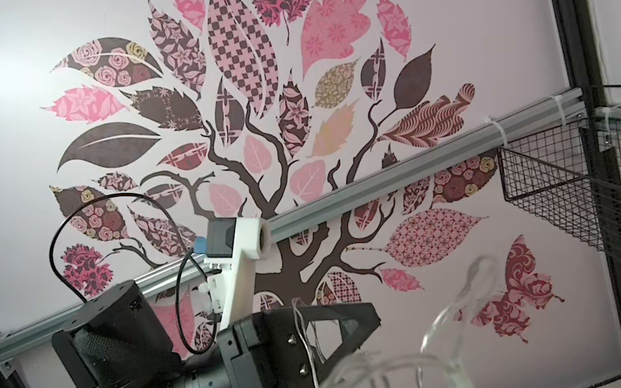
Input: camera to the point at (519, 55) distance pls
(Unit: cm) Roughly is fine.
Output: The point at (519, 55) lies at roughly 64 cm from the camera.
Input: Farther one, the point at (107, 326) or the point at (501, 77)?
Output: Between the point at (501, 77) and the point at (107, 326), the one that lies farther from the camera is the point at (501, 77).
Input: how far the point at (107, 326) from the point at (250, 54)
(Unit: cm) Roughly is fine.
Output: The actual distance between the point at (107, 326) and the point at (250, 54) is close to 43 cm.
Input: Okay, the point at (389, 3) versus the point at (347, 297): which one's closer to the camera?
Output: Of the two, the point at (389, 3) and the point at (347, 297), the one nearest the camera is the point at (389, 3).
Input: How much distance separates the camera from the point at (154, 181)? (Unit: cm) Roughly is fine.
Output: Seen from the camera, the point at (154, 181) lies at a depth of 65 cm.
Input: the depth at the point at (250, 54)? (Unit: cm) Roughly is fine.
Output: The point at (250, 54) has a depth from the camera of 62 cm.
